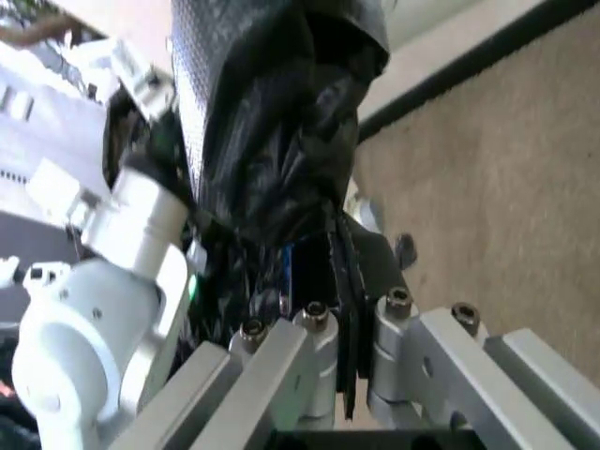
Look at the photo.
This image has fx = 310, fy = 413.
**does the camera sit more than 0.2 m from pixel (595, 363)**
yes

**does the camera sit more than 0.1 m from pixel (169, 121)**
yes

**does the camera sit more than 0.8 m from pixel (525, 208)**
no

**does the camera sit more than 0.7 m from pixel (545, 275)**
no

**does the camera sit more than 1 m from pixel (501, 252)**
no

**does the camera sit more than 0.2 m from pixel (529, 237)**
yes

